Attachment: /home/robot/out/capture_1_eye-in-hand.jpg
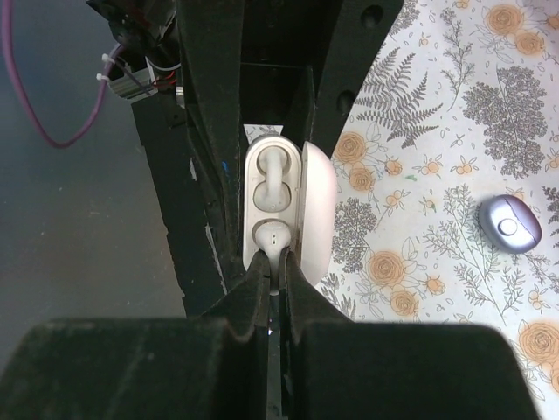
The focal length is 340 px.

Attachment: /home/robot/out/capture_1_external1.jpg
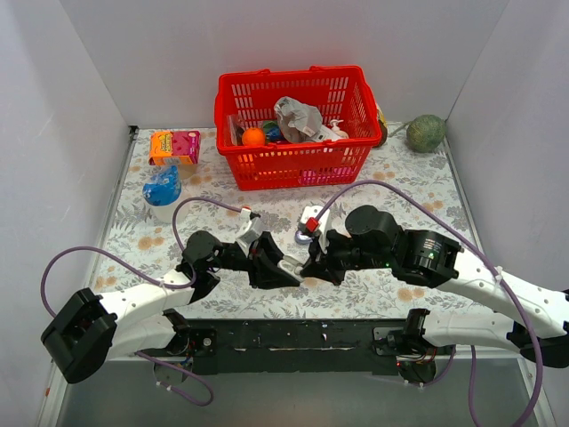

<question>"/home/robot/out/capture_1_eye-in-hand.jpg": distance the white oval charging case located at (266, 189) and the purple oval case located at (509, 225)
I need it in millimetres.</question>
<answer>roughly 313 mm</answer>
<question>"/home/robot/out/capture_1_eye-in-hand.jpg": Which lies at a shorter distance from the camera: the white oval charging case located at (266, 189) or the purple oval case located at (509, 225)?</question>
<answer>the white oval charging case</answer>
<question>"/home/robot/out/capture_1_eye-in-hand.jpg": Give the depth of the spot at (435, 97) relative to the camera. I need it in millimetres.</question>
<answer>roughly 402 mm</answer>
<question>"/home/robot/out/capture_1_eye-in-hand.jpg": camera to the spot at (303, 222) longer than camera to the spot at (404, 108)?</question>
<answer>no</answer>
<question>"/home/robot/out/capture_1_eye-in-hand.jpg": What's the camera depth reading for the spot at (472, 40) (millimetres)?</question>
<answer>roughly 405 mm</answer>
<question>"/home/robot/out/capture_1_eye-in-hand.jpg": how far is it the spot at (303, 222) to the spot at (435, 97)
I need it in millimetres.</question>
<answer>roughly 347 mm</answer>
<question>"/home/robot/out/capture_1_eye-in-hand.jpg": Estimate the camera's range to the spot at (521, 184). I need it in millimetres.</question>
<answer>roughly 374 mm</answer>
